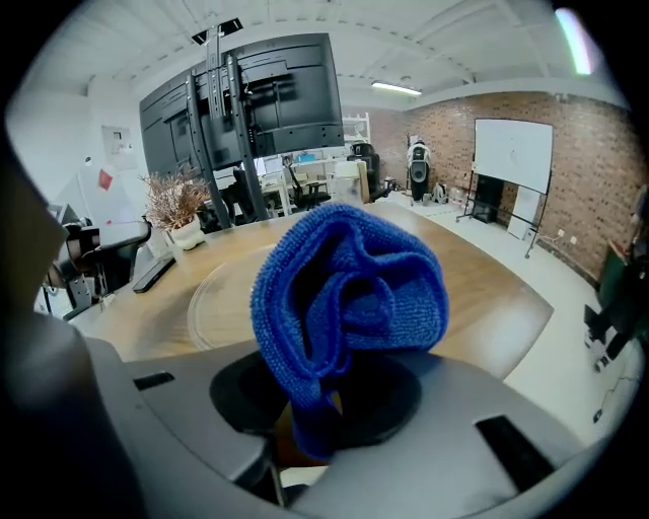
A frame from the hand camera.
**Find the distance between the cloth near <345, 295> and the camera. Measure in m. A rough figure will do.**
0.08 m

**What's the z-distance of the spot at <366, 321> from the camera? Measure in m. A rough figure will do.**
0.07 m

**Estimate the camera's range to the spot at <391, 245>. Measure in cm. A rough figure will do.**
7 cm

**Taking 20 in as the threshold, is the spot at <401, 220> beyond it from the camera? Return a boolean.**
False

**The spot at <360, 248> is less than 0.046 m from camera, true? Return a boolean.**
False

